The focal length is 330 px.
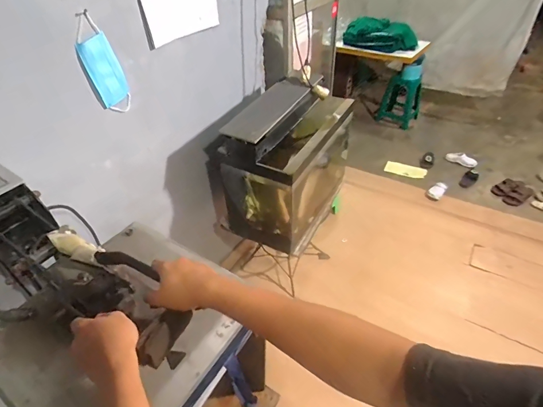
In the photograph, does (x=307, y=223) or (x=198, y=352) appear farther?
(x=307, y=223)

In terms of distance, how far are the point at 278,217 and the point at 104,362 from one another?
0.97m

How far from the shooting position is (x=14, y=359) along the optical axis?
1.792 ft

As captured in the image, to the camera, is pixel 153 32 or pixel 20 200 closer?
pixel 20 200

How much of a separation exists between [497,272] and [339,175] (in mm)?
1233

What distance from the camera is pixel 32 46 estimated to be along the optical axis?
76.1cm

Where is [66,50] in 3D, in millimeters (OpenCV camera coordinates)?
(-509, -380, 820)

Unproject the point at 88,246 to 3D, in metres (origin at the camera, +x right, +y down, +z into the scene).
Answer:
(-0.320, 0.076, 0.578)

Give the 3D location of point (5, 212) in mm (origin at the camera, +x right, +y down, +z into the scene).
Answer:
(-522, 19, 648)

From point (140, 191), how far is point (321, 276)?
1210 mm

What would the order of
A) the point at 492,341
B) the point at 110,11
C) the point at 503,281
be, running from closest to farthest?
the point at 110,11 → the point at 492,341 → the point at 503,281

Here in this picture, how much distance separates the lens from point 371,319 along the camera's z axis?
1.88 metres

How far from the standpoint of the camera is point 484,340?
1678 millimetres

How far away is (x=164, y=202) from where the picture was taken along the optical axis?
47.08 inches

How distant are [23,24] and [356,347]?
0.92 metres

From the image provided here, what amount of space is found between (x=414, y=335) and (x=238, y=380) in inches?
58.18

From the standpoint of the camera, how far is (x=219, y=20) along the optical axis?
120.4 cm

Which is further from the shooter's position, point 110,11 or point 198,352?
point 110,11

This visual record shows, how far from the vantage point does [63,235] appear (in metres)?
0.61

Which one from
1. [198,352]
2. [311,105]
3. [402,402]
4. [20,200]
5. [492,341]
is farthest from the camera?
[492,341]

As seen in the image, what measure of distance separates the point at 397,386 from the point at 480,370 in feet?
0.26

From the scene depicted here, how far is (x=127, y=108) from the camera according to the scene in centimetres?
98.8

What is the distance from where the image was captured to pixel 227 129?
1.13 meters
